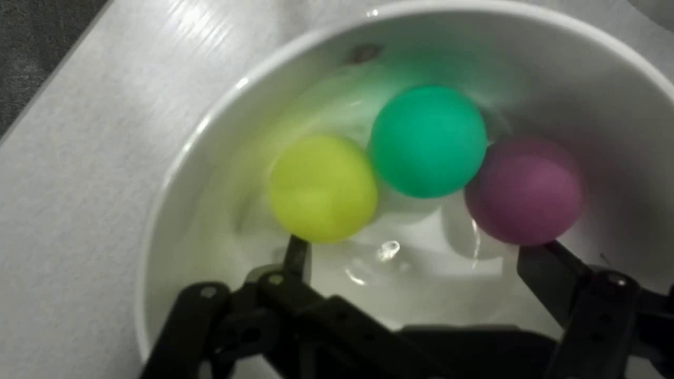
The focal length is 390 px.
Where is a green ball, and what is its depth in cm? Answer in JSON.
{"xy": [429, 142], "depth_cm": 12.5}
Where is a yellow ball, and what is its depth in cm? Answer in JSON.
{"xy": [323, 187], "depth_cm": 13.7}
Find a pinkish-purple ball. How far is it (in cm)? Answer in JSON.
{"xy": [523, 191], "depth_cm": 13.2}
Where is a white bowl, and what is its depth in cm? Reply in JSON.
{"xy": [174, 178], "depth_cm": 10.6}
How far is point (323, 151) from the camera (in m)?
0.139
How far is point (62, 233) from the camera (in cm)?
18.7
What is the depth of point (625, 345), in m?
0.083
